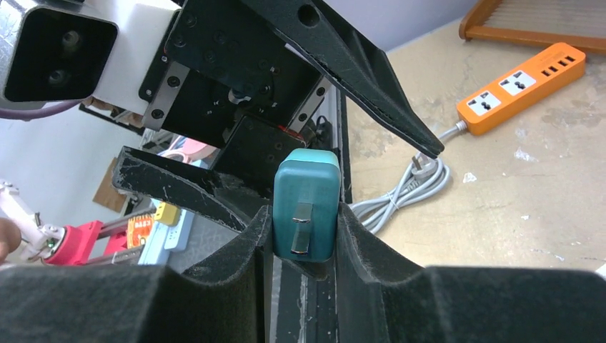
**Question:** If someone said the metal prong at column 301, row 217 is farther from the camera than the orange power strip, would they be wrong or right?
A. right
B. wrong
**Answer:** B. wrong

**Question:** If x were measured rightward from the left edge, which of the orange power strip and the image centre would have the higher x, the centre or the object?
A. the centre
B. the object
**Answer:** B. the object

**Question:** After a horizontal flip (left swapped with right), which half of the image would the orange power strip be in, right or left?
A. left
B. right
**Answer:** A. left

